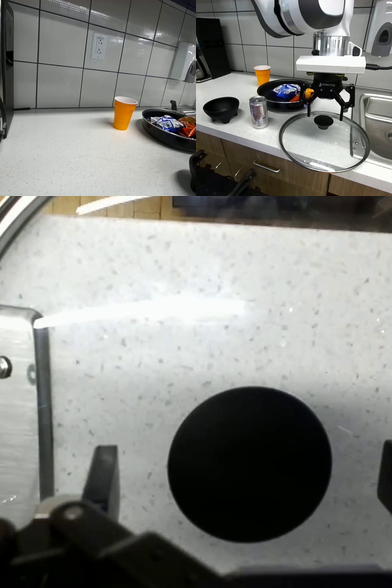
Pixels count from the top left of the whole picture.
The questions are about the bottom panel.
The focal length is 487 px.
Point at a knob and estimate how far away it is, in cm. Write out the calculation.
Location: (249, 464)
Opposite edges: (167, 464), (332, 464)
Size in the image = 332 - 167 = 165 px
Real size ~ 5.7 cm
Depth = focal length * real size / size in the image = 487 * 5.7 / 165 = 16.8 cm
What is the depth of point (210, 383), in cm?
23.4
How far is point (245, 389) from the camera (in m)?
0.164
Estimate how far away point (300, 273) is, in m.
0.222
